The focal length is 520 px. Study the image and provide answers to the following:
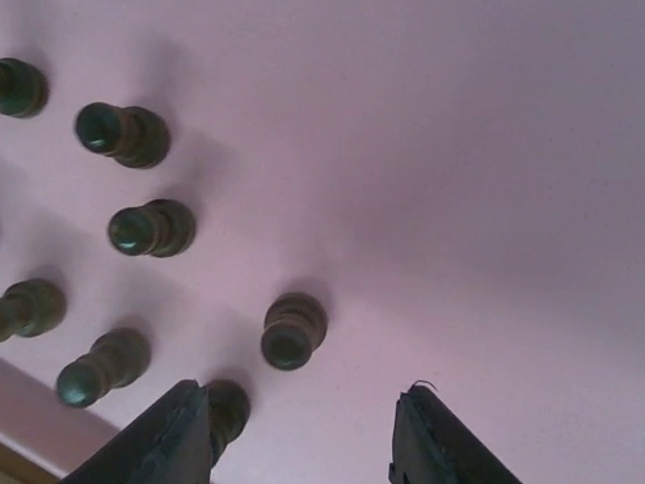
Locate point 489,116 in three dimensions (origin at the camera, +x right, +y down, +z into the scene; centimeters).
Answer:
(4.1, -3.1, 12.8)

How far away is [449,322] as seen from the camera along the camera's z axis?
0.13 meters

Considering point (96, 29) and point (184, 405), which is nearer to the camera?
point (184, 405)

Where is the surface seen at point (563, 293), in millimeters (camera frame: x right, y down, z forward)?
(60, 13, 131)

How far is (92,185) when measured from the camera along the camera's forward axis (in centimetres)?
13.6

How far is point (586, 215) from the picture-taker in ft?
0.42

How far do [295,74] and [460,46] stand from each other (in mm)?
42

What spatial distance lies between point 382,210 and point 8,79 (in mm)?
99

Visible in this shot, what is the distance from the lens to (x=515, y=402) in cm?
13.5

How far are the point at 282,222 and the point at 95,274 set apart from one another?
0.05 metres

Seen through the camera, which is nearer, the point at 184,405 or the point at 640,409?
the point at 184,405

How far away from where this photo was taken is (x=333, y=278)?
0.441 ft

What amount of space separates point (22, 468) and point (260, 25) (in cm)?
14.3

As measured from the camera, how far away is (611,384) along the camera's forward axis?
13.3 centimetres

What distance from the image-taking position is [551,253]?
13.1 cm

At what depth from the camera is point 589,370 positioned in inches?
5.23

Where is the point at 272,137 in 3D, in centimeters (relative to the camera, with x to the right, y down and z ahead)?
(-1.3, -2.7, 13.2)

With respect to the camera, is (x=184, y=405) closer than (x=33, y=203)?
Yes

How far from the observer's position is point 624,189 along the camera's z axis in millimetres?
128

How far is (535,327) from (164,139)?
4.19 inches
